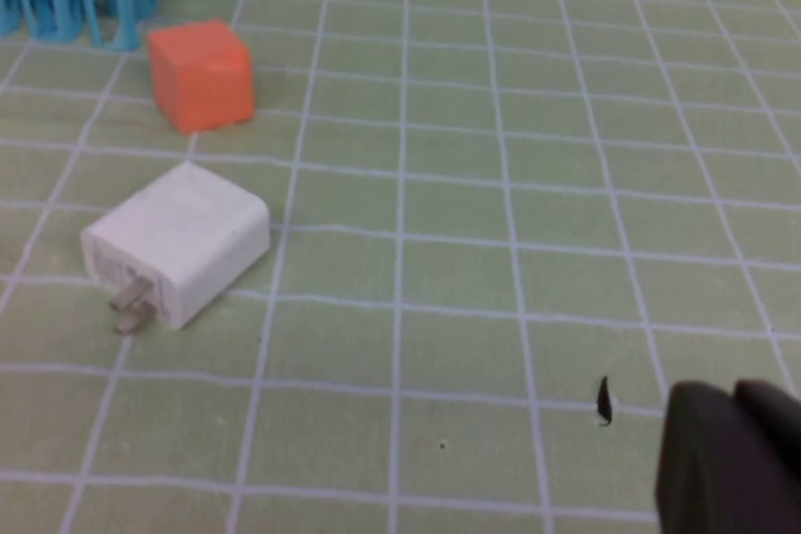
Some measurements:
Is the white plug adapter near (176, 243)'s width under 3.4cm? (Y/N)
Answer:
N
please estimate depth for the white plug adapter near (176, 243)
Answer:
Around 30.6cm
